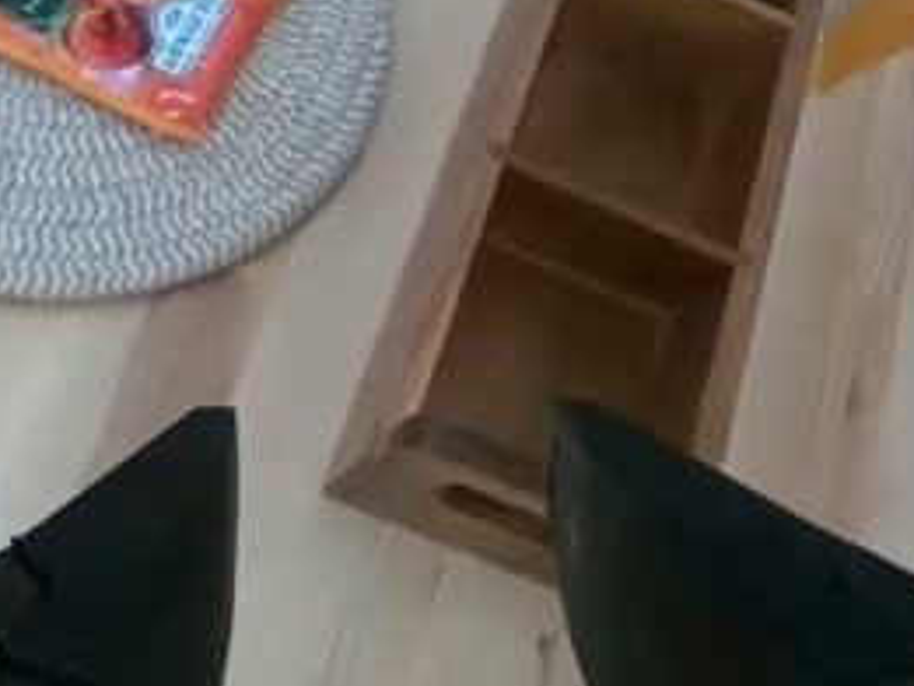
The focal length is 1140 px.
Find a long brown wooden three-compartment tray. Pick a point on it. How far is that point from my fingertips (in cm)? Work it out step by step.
Where the fingertips would meet: pixel (403, 462), depth ≈ 11.0 cm
Long brown wooden three-compartment tray: pixel (583, 302), depth ≈ 31.3 cm
Ahead = object depth - fingertip depth = 31.3 - 11.0 = 20.3 cm
Right of the fingertips ≈ 6.8 cm
Down from the fingertips ≈ -0.8 cm
Distance = √(ahead² + right² + down²) = √(20.3² + 6.8² + (-0.8)²) = 21.4 cm
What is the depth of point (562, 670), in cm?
28.2
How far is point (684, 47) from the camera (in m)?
0.329
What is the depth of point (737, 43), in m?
0.319
